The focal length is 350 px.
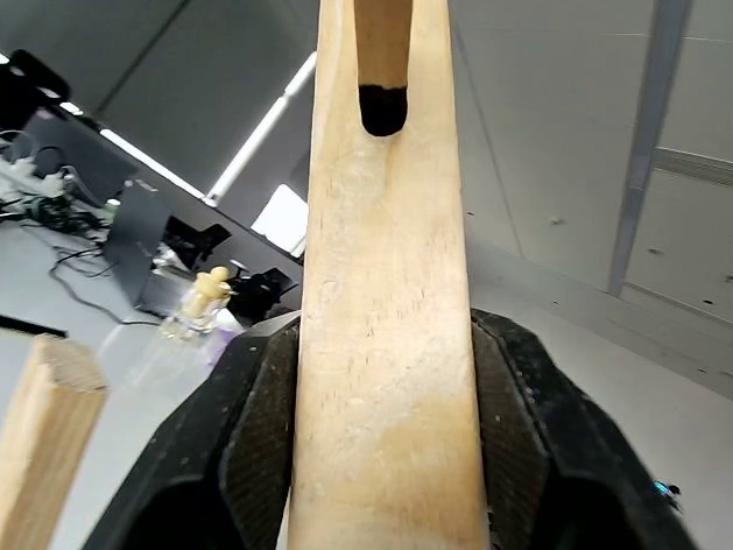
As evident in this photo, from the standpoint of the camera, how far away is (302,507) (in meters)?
0.068

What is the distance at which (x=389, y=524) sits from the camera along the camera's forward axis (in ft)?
0.216

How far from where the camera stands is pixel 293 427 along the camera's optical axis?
0.252 feet

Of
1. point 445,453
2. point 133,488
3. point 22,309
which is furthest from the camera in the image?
point 22,309

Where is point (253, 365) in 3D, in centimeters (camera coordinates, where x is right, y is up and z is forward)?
(-2.2, -1.7, 6.7)

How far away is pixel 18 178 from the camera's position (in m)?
1.044

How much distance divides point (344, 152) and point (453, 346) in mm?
58

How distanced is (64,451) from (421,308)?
0.141 meters

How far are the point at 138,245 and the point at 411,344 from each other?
951 mm

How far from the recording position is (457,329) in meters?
0.078

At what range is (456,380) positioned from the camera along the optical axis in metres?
0.074

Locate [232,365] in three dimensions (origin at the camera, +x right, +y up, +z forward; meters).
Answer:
(-0.026, -0.017, 0.068)

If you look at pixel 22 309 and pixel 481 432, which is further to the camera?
pixel 22 309

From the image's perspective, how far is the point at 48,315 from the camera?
0.587 meters

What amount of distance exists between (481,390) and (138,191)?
1.051 m

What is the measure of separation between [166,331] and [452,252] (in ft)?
2.754

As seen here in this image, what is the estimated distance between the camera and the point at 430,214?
8.8 centimetres

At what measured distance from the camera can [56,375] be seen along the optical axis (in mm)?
125

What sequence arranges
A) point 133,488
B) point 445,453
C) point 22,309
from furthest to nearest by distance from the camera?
1. point 22,309
2. point 445,453
3. point 133,488

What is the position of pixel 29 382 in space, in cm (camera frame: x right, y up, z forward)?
(-11.8, -3.8, 12.5)

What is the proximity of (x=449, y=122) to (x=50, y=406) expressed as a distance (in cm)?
15.6
